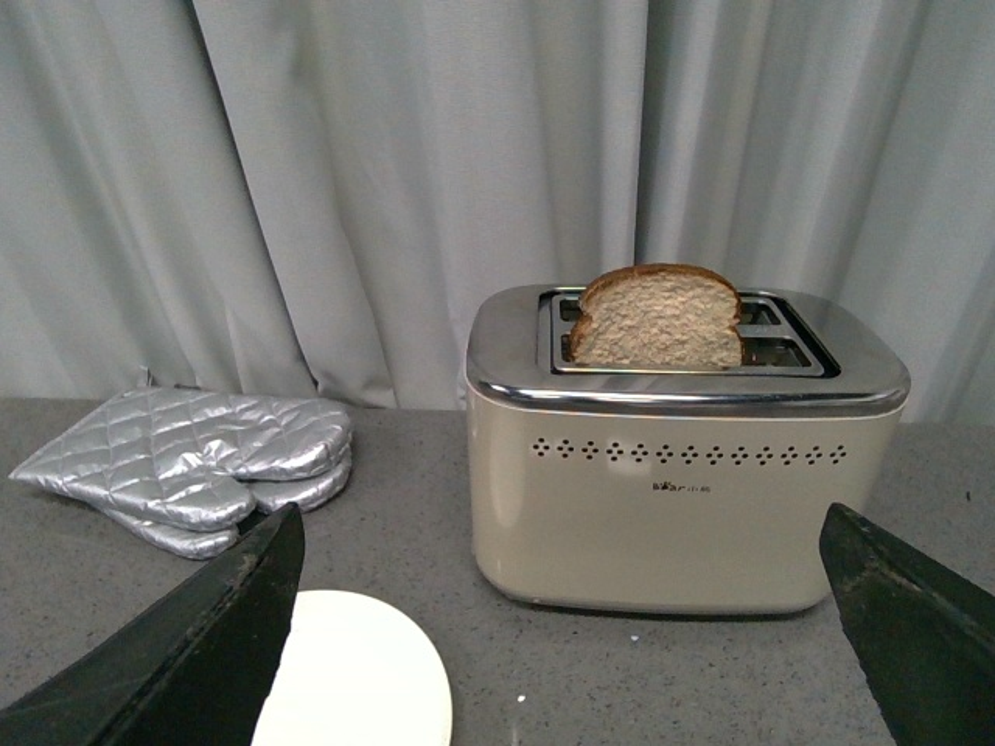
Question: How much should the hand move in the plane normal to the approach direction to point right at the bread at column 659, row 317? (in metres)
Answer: To center the bread at column 659, row 317 on the tool axis, the gripper moves 0.081 m right and 0.072 m down.

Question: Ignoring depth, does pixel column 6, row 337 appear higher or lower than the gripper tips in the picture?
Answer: Pixel column 6, row 337 is higher in the picture.

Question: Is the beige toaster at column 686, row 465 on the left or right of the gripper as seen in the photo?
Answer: Easy: right.

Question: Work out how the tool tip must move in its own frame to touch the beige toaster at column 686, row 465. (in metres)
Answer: It's 0.094 m right, 0.139 m down and 0.193 m forward.

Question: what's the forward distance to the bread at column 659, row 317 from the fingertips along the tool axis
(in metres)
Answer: 0.238 m from the fingertips.

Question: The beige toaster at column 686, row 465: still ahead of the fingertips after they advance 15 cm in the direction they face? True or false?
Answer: True.

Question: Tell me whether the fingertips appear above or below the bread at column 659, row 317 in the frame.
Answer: In the frame, the fingertips are below the bread at column 659, row 317.

